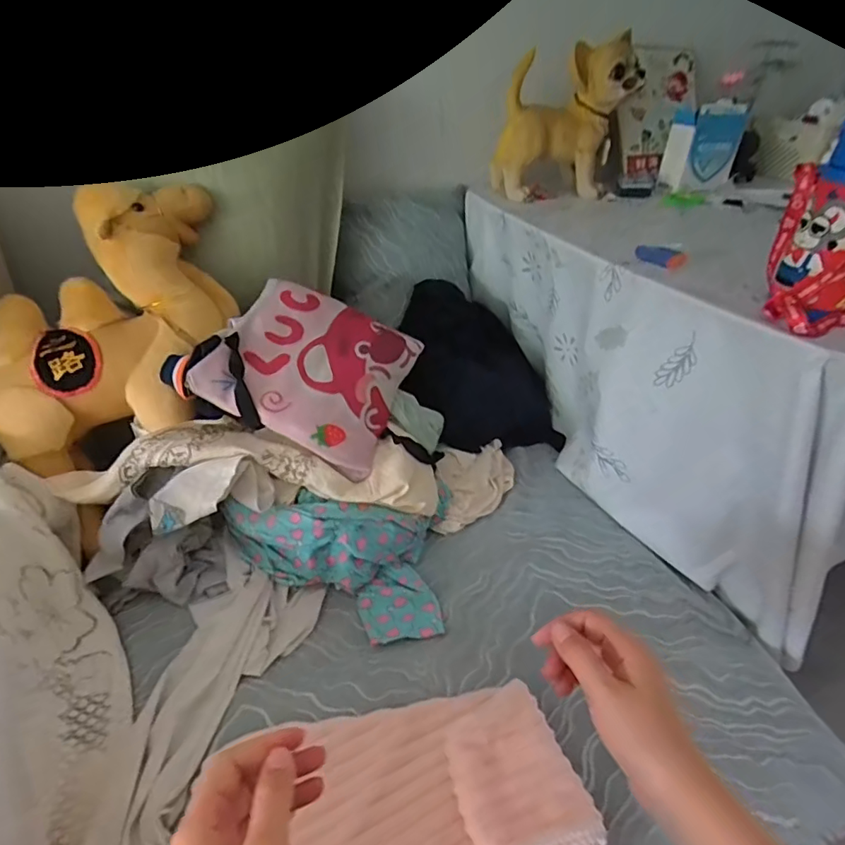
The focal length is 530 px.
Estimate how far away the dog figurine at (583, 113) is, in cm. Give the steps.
Edge pixels: (580, 40), (580, 197)
True span ~ 26.9 cm
Span in pixels = 197 - 40 = 157 px
Distance = focal length * true span / span in pixels = 530 * 26.9 / 157 = 90.8 cm
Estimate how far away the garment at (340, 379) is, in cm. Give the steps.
Edge pixels: (235, 326), (391, 405)
True span ~ 23.4 cm
Span in pixels = sqrt((391 - 235)**2 + (405 - 326)**2) = 175 px
Distance = focal length * true span / span in pixels = 530 * 23.4 / 175 = 70.9 cm
